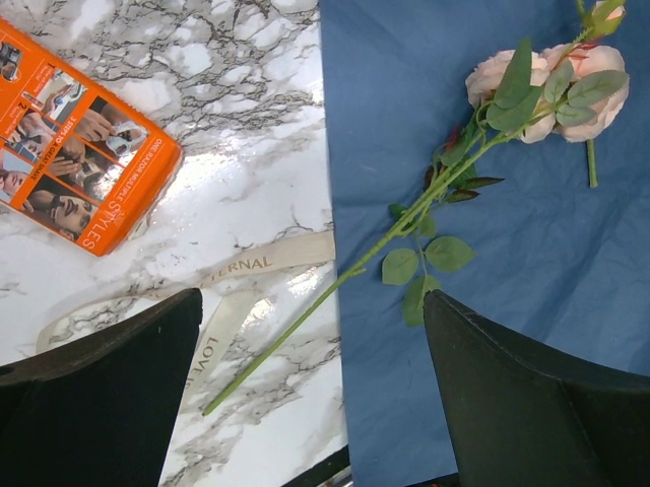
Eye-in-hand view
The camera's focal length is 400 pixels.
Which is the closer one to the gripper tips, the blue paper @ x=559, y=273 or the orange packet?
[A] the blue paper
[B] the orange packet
[B]
